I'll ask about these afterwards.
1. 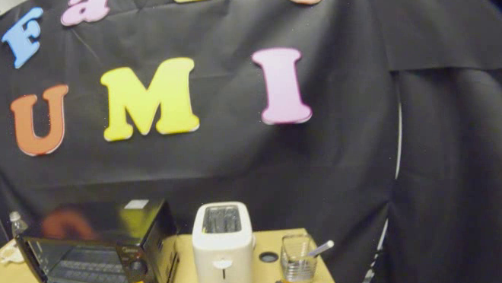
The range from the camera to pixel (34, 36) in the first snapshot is 683 millimeters.
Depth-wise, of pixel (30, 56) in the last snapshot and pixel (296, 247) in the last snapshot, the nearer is pixel (296, 247) in the last snapshot.
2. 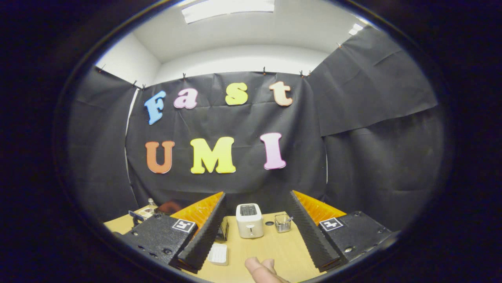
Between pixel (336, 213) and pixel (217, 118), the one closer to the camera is pixel (336, 213).
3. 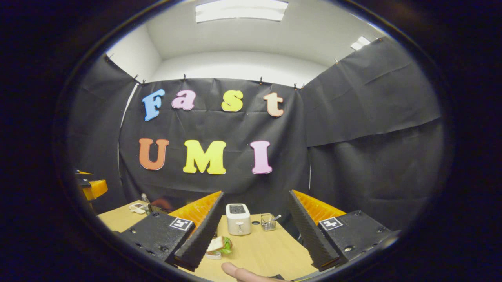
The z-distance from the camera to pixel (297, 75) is 1406 millimeters.
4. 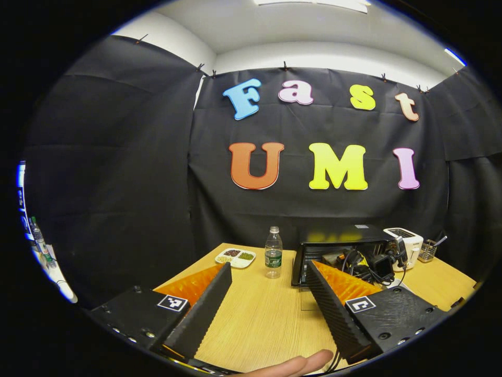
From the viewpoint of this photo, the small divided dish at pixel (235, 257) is 630 millimeters away.
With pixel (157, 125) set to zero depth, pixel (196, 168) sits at 228 millimeters.
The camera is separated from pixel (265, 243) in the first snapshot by 772 millimeters.
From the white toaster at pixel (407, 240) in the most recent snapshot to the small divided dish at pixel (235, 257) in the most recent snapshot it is 676 millimeters.
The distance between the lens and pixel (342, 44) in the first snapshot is 878 millimeters.
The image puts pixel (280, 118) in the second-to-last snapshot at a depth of 1201 millimeters.
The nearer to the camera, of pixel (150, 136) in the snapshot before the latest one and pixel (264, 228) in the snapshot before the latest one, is pixel (264, 228) in the snapshot before the latest one.
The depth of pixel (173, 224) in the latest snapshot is 806 millimeters.
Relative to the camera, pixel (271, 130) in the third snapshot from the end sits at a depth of 1046 millimeters.
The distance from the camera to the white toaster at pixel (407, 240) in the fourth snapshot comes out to 363 millimeters.
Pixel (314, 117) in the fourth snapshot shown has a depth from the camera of 860 millimeters.
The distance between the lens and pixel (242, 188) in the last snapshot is 907 millimeters.
